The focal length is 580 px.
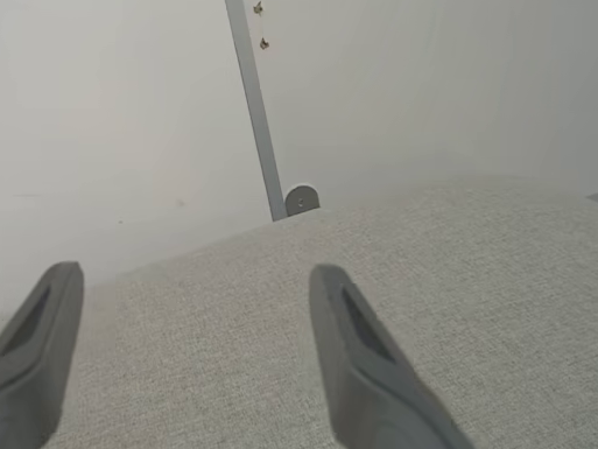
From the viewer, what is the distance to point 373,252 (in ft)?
1.277

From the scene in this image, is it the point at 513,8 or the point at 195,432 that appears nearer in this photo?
the point at 195,432

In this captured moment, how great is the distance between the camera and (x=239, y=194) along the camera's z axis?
2.065ft

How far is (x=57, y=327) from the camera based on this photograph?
3.49 inches

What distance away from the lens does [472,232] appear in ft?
1.301

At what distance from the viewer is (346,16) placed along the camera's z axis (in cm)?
62.8

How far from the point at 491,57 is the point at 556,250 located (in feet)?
1.345

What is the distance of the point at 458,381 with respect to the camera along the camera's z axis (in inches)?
11.18

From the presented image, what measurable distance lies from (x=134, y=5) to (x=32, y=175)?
19.2cm

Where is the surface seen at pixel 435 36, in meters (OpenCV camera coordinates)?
(0.151, -0.212, 0.676)

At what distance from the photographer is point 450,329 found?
0.316 meters

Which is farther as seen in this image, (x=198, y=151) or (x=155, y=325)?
(x=198, y=151)

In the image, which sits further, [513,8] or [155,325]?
[513,8]

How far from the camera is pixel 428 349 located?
30.4 cm

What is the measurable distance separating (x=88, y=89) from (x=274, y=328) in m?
0.319

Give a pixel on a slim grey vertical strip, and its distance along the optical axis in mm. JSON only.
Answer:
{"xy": [237, 18], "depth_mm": 554}

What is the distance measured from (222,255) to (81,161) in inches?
8.50

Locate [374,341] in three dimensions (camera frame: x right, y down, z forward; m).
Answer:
(0.011, 0.018, 0.093)
